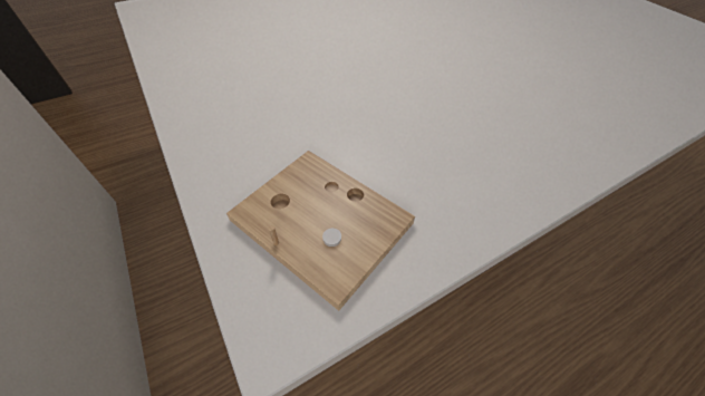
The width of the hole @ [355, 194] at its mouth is 2.6 cm.
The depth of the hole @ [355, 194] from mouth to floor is 1.4 cm.
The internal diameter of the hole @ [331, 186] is 2.1 cm.
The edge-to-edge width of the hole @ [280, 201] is 2.8 cm.
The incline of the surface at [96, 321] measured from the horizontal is 90°.
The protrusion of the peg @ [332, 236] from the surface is 0.6 cm.
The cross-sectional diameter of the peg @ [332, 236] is 2.5 cm.
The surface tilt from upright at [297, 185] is 90°.
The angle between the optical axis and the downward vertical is 38°.
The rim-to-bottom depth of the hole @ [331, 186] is 0.7 cm.
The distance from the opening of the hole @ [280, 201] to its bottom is 1.5 cm.
